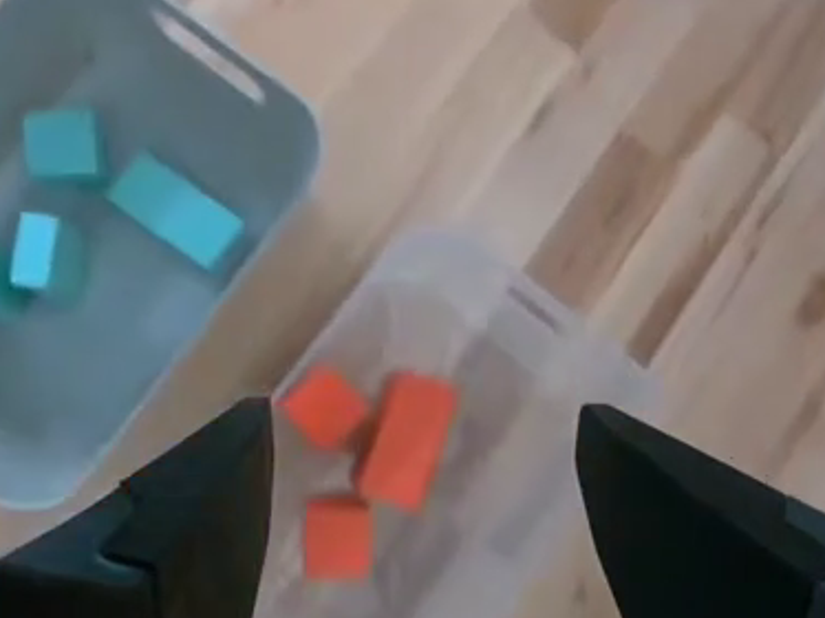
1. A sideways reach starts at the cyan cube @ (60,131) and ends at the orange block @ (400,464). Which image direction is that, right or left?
Right.
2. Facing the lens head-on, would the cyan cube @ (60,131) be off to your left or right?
Right.
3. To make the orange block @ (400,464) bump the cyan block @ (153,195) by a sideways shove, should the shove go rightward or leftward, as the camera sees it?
Leftward.
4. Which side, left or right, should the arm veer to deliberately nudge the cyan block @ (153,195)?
Left.
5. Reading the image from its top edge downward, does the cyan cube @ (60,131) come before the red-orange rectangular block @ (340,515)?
Yes.
